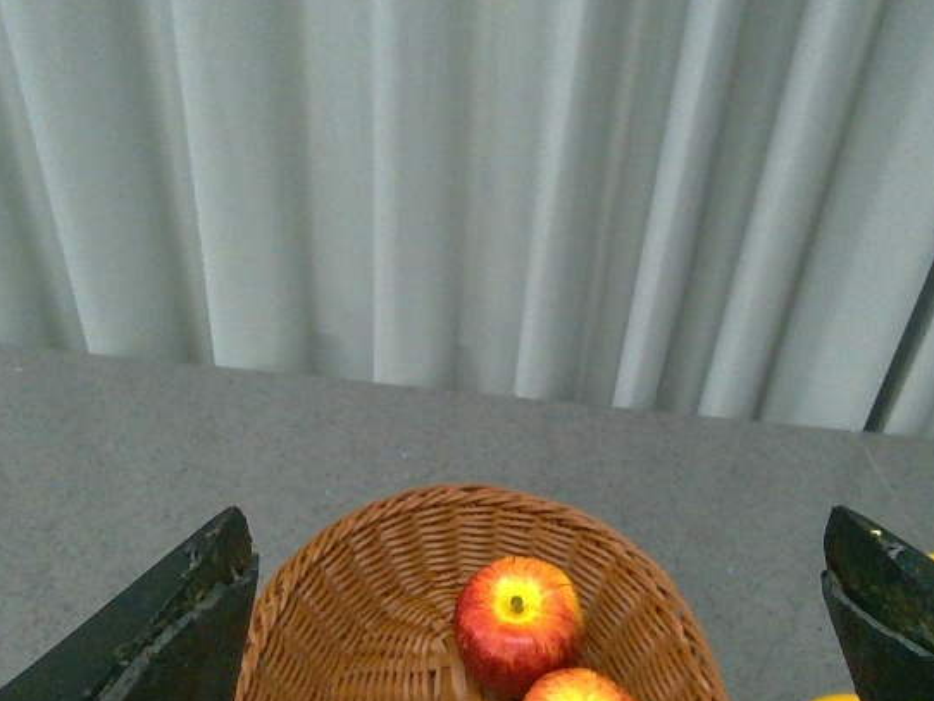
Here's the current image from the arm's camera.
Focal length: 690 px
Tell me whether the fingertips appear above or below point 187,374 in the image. Below.
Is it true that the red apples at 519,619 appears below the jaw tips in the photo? Yes.
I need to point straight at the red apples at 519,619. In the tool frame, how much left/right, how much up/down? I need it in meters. 0.021 m to the right; 0.217 m down.
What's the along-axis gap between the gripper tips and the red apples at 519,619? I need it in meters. About 0.165 m.
